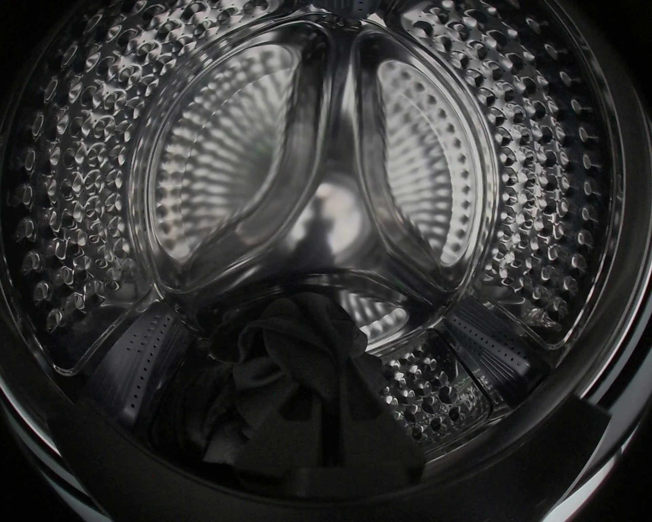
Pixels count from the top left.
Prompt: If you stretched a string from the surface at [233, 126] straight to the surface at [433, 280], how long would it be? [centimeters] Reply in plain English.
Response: approx 31 centimetres

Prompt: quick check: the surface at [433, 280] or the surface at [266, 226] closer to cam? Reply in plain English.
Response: The surface at [266, 226] is closest.

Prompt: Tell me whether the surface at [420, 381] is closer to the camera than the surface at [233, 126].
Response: no

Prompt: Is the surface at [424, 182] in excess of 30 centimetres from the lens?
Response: no

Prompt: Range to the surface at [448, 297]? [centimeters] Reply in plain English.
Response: 25 centimetres from the camera.

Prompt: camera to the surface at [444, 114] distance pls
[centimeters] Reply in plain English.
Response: The camera is 15 centimetres from the surface at [444, 114].

